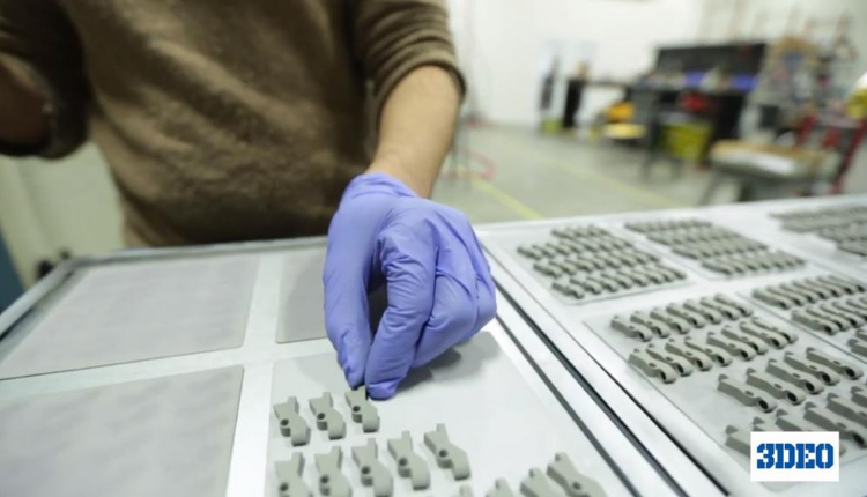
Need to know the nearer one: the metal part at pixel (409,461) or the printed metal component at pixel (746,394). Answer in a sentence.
Between the metal part at pixel (409,461) and the printed metal component at pixel (746,394), the one closer to the camera is the metal part.
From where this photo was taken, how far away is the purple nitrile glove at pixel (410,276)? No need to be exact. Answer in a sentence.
The purple nitrile glove at pixel (410,276) has a depth from the camera of 14 in.
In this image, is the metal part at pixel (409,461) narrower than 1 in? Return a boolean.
true
